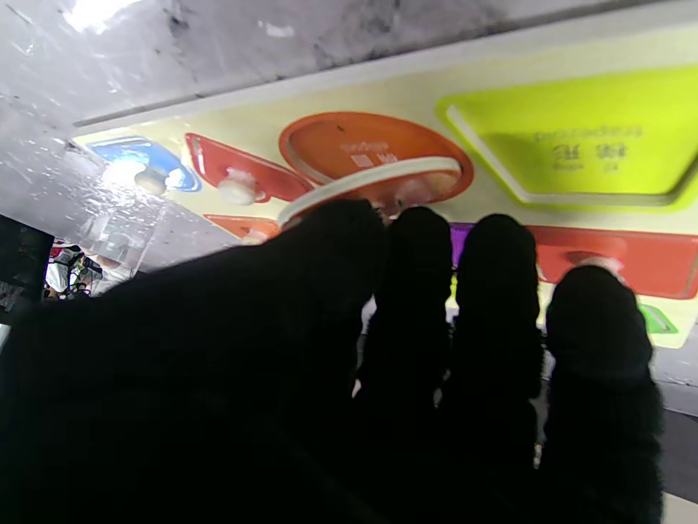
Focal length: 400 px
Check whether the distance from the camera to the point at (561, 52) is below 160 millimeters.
yes
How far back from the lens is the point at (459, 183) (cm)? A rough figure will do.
It's 11 centimeters away.
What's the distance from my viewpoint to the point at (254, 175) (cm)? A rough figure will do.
Depth: 15 centimeters.
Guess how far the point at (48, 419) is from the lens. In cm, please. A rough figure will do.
The point at (48, 419) sits about 5 centimeters away.
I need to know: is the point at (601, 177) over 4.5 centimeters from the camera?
yes
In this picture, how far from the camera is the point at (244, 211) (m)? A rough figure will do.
Approximately 0.19 meters.
